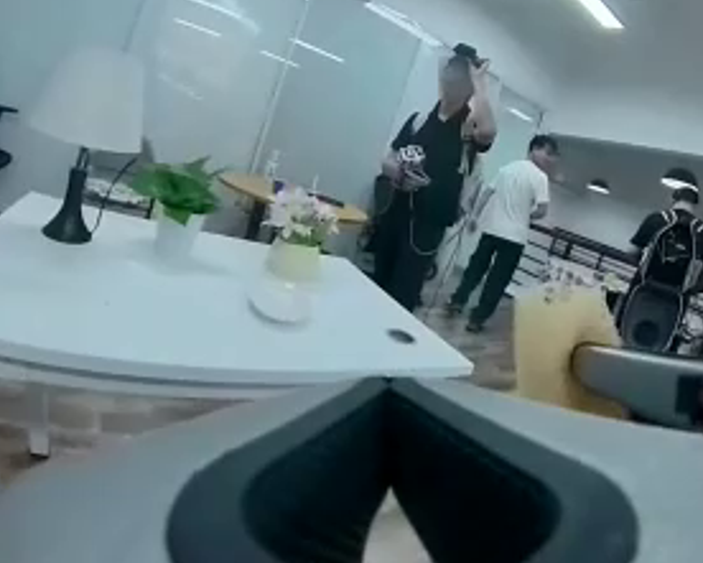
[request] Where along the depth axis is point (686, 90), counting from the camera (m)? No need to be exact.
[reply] 2.37 m.
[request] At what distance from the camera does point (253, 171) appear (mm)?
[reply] 2730 mm.
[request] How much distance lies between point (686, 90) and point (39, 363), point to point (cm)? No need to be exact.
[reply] 419 cm.
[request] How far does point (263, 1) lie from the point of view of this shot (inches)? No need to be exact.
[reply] 88 in.
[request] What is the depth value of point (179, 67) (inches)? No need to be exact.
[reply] 88 in.
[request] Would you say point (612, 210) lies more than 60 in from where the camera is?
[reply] Yes.
